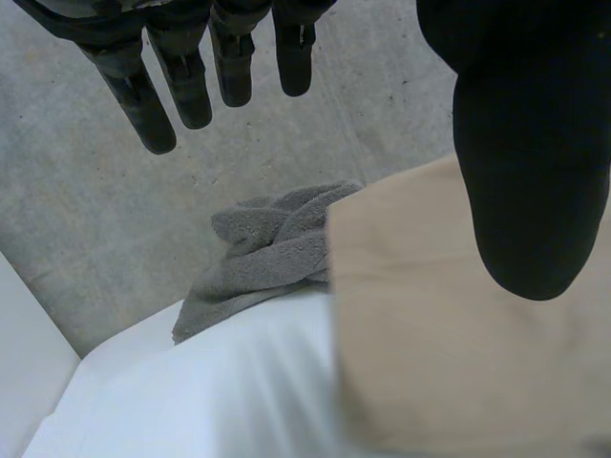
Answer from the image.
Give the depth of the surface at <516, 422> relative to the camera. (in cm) ~20.2 cm
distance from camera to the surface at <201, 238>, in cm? ~62.3 cm
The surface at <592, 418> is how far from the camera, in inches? ~7.5 in
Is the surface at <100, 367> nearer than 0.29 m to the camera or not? no
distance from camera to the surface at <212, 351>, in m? ~0.405 m
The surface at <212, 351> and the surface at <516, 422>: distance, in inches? ~11.7 in
